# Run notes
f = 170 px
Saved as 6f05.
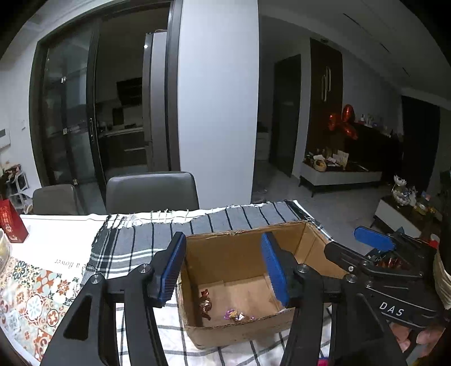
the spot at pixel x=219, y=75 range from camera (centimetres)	102.3
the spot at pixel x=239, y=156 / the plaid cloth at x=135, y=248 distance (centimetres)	109.0
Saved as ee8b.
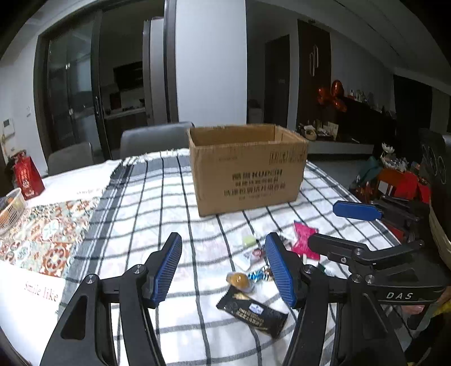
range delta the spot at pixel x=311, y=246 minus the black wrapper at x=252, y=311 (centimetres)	-5.3
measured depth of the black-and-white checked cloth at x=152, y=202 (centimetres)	39.5
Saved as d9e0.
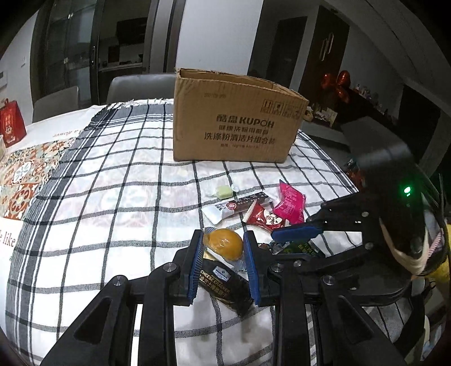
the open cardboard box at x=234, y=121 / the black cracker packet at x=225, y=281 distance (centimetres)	23.2
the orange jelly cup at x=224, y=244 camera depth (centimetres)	11.6
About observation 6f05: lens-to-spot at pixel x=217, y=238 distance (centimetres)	26.1
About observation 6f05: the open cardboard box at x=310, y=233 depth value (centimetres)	28.0
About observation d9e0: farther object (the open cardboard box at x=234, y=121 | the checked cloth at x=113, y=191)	open cardboard box
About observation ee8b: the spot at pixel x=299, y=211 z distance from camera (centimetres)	36.2
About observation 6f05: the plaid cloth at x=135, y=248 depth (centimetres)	41.1
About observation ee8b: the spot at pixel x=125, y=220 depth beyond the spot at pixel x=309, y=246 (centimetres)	21.3
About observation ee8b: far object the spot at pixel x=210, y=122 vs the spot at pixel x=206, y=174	spot at pixel x=210, y=122
